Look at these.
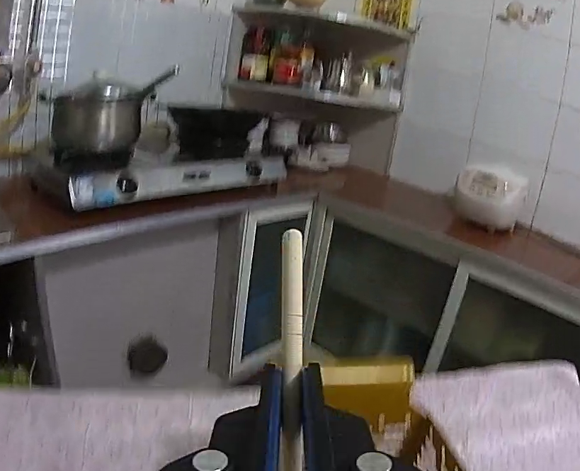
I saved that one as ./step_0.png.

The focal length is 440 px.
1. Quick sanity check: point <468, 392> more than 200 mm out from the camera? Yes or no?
yes
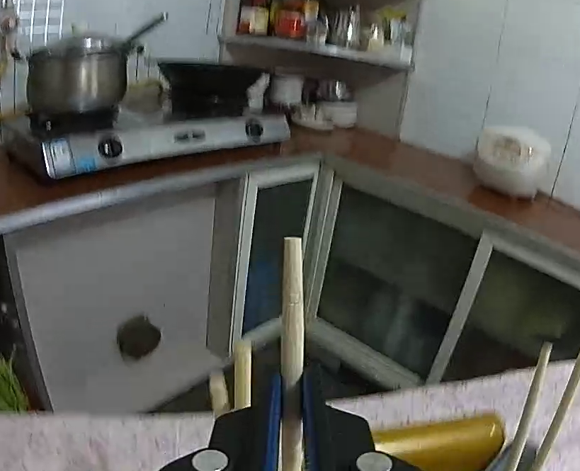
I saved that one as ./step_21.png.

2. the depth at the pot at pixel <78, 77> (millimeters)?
Approximately 824 mm.
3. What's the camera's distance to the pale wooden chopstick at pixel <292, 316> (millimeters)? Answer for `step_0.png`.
Depth: 134 mm.
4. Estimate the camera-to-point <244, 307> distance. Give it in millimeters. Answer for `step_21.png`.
Maybe 1298 mm.
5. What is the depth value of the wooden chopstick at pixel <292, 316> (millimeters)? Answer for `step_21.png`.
It's roughly 127 mm from the lens.
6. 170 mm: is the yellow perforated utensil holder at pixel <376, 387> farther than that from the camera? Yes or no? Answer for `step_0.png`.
yes
